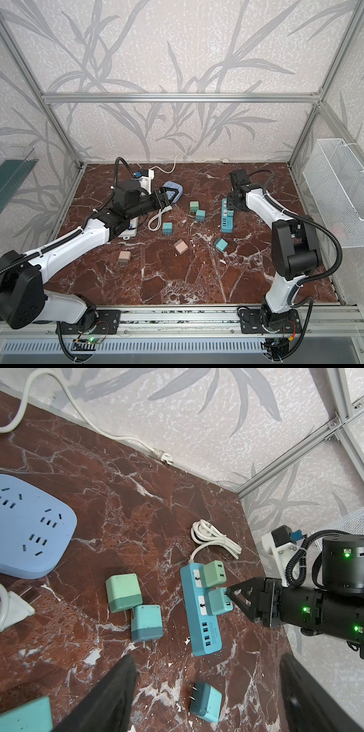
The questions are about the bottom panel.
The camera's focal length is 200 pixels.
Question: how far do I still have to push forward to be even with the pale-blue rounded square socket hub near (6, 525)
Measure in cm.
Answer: Roughly 14.8 centimeters

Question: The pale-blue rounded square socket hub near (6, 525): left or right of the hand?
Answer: Left

